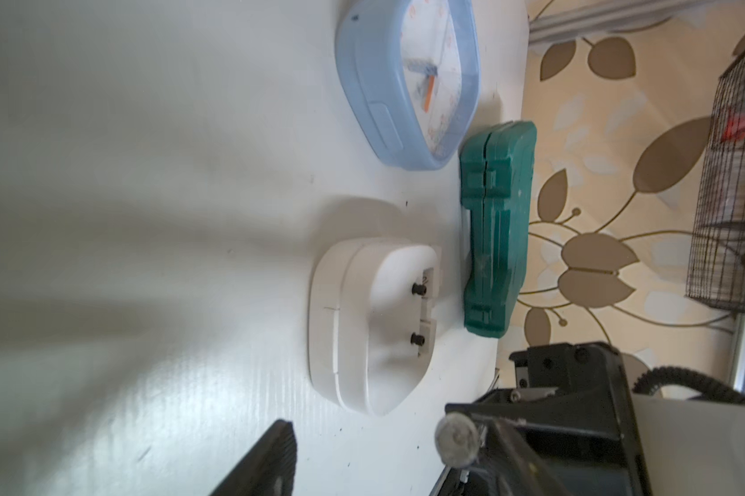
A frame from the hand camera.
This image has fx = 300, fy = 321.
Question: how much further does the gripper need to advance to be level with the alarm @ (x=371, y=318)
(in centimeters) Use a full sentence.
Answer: Depth-wise, along the approach, the alarm @ (x=371, y=318) lies in front of the fingers by 5.2 cm.

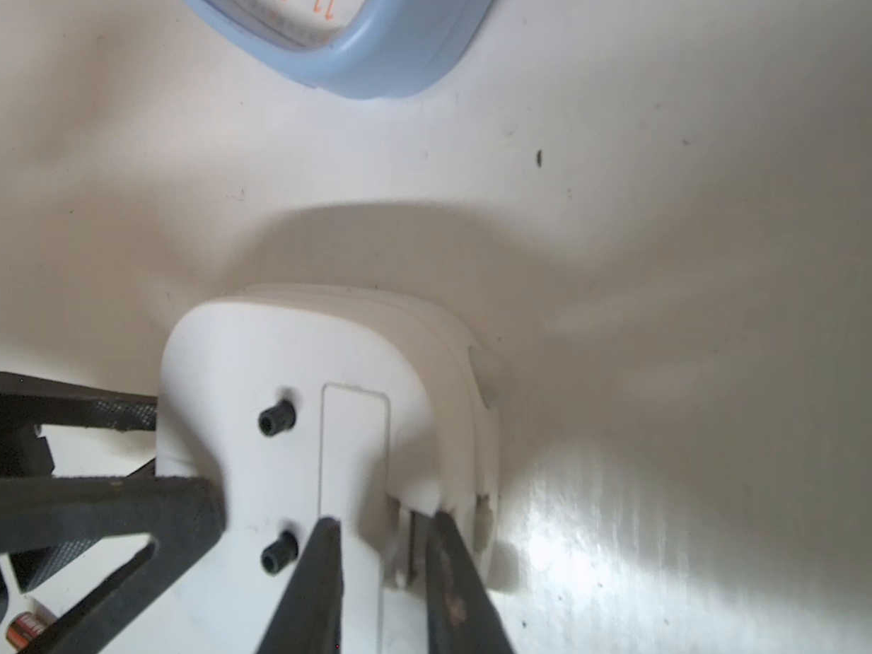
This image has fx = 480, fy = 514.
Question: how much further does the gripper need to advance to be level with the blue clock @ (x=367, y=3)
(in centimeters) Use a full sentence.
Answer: Depth-wise, along the approach, the blue clock @ (x=367, y=3) lies in front of the fingers by 4.8 cm.

